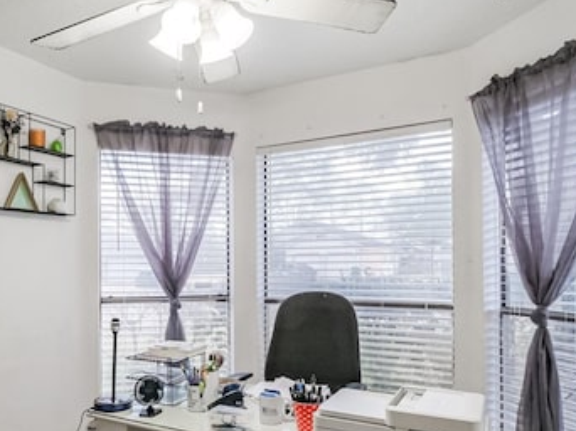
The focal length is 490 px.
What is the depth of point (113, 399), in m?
1.988
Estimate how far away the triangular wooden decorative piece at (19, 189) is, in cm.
267.8
